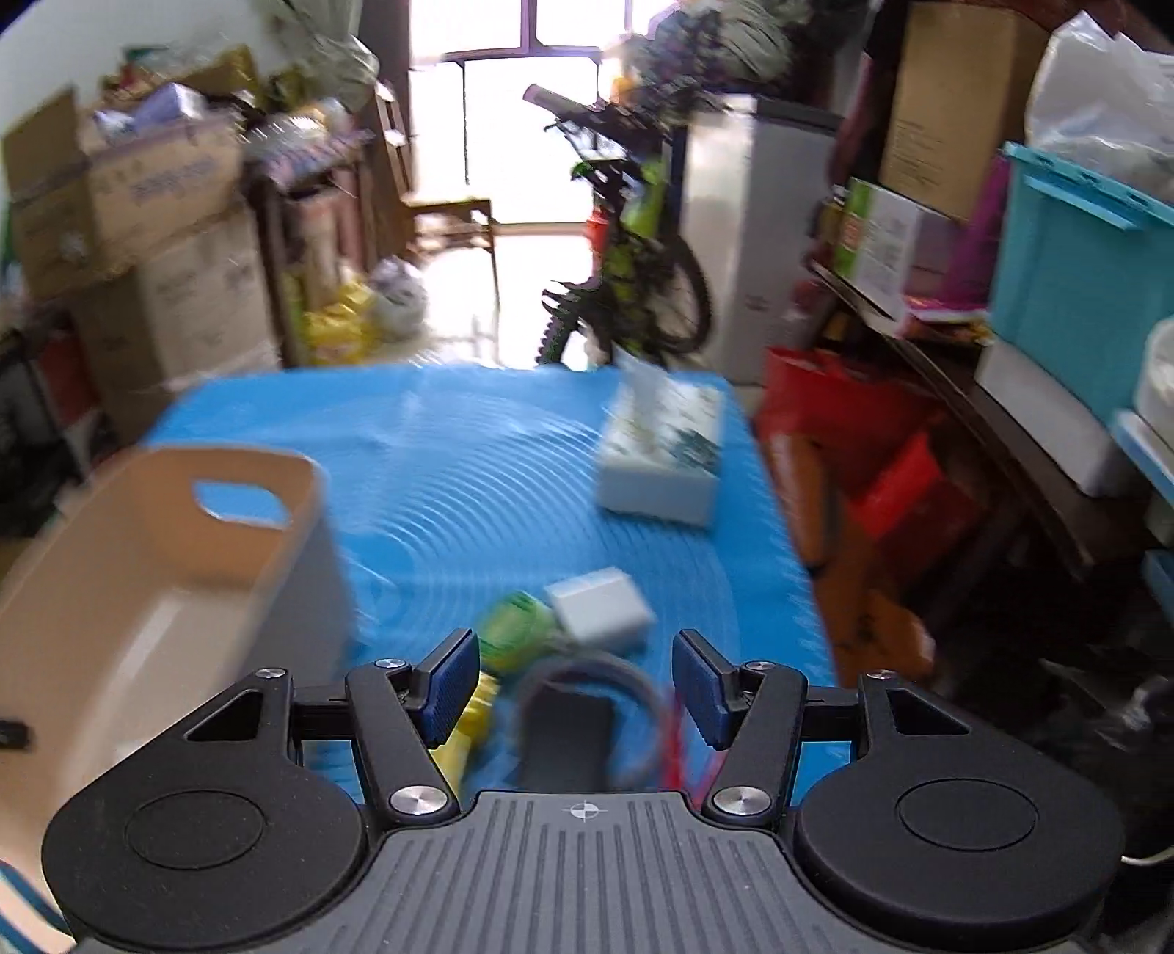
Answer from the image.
**Which is closest to the camera between the tissue pack at (x=658, y=465) and the white block at (x=601, y=610)? Reply in plain English.**
The white block, I think.

**Jaw opening for the tissue pack at (x=658, y=465), in millimeters? Roughly is fine. Reply in plain English.**
Somewhere near 89 millimeters.

**What width must the gripper clear to close on the white block at (x=601, y=610), in millimeters? Roughly is fine. Reply in plain English.**
About 52 millimeters across.

**Distance from the tissue pack at (x=658, y=465) to the white block at (x=601, y=610), in millimeters? Roughly is fine. Reply in plain English.**
About 121 millimeters.

